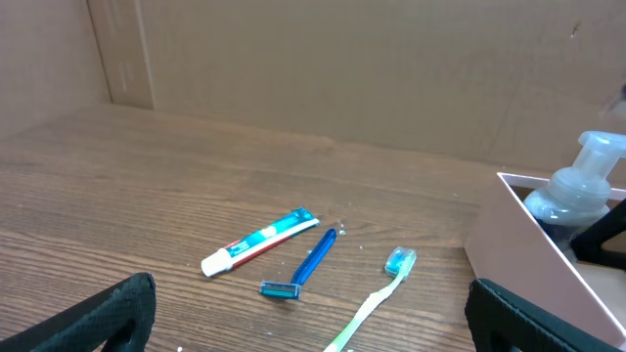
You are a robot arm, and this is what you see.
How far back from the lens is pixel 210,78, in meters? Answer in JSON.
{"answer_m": 0.598}

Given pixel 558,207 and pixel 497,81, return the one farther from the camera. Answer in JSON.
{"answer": "pixel 497,81"}

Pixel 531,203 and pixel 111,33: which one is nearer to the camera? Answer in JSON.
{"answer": "pixel 531,203"}

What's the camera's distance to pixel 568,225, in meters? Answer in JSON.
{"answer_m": 0.280}

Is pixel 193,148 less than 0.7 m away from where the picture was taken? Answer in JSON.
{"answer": true}

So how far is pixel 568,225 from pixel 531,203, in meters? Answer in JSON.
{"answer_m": 0.033}

